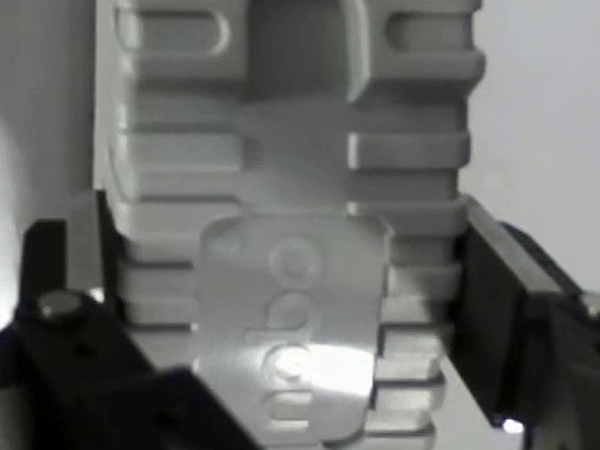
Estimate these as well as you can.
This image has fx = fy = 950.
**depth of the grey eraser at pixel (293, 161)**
14.8 centimetres

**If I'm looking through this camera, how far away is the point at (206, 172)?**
14.4 centimetres

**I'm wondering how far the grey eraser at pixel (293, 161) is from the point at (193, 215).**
1.7 centimetres

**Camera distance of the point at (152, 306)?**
14.8 centimetres

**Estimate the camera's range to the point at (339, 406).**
16.1 centimetres

